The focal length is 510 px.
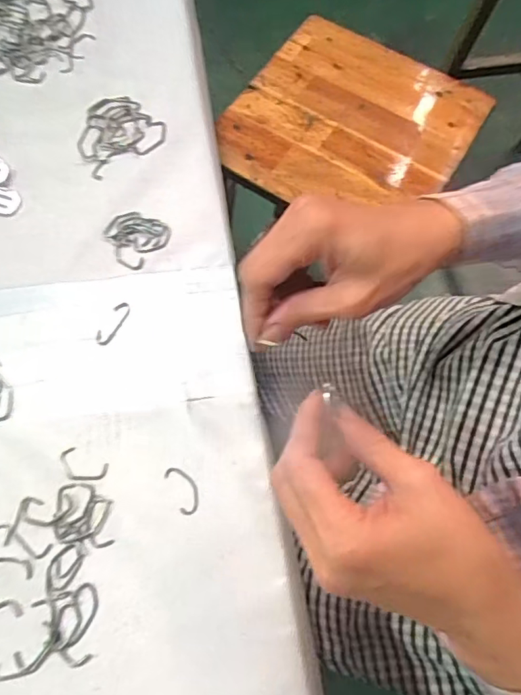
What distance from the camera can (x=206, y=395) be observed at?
0.370m

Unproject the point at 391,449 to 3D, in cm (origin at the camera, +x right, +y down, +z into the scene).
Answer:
(6.4, 5.0, 26.1)

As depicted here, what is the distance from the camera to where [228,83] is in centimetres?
149.0

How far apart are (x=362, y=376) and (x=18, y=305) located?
32.1 cm

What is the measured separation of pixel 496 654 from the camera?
0.772ft

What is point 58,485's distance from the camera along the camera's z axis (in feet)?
1.120

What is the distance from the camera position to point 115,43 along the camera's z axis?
46.9 cm

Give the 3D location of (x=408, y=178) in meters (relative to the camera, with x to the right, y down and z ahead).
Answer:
(0.182, -0.209, 0.625)

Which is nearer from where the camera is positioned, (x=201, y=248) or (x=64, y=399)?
(x=64, y=399)

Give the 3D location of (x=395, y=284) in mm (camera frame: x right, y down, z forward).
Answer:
(71, -34, 274)

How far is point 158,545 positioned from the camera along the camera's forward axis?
33.8 centimetres

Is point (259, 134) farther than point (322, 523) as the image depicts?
Yes

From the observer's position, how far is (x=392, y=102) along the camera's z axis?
666mm

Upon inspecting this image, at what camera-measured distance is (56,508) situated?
0.337 meters

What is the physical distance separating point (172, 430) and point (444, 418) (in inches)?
8.72

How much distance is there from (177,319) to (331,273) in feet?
0.491

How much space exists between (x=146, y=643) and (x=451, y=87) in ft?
2.351

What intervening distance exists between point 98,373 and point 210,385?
8.2 centimetres

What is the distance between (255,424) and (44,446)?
14.4cm

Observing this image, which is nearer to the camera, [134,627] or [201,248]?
[134,627]

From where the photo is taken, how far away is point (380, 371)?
0.496 metres

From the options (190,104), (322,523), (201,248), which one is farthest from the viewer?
(190,104)

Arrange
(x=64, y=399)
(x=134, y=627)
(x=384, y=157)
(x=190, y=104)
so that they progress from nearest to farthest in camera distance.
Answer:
(x=134, y=627), (x=64, y=399), (x=190, y=104), (x=384, y=157)
